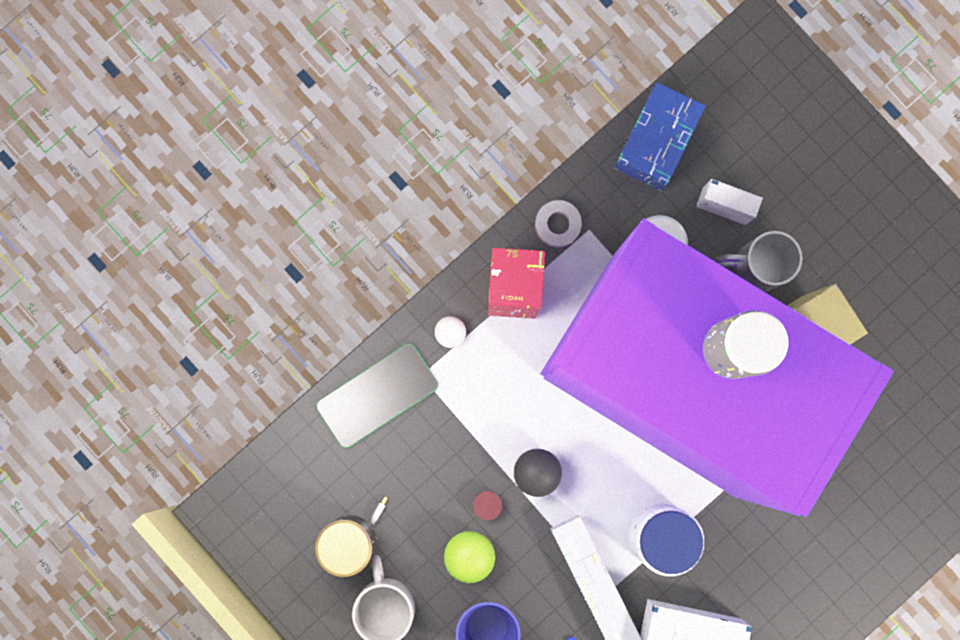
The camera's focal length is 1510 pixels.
- depth from camera for the mug at pixel 383,607
Use m.
- 2.1 m
- What is the distance between the camera and the box at pixel 516,283 (m)?
- 1.9 m
- Say the depth of the phone at pixel 377,395. Use m.
- 2.1 m
- Using depth, how far is the box at pixel 516,283 from the mug at pixel 383,607 (m)?
- 0.5 m
- With point 426,409 as zero, what's the depth of point 118,601 (m)?
- 0.9 m
- between point 657,612 and point 142,238 which is further from camera
- point 142,238
- I'm trying to figure out if point 779,377 or point 654,140 is closer to the camera. Which?
- point 779,377
- From where this photo was taken, how far away is point 624,88 (m)?
- 3.1 m
